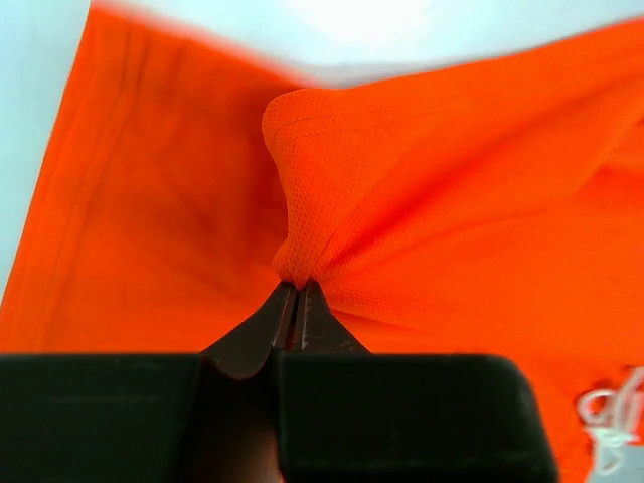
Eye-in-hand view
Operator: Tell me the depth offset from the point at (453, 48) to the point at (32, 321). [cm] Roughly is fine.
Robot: 3 centimetres
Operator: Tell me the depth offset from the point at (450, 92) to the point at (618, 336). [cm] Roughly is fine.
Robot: 9 centimetres
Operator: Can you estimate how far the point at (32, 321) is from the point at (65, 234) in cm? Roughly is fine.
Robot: 6 centimetres
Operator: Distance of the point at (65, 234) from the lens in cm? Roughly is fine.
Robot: 20 centimetres
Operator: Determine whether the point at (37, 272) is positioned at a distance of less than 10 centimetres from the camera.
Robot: no
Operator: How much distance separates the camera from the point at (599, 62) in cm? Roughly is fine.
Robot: 19 centimetres
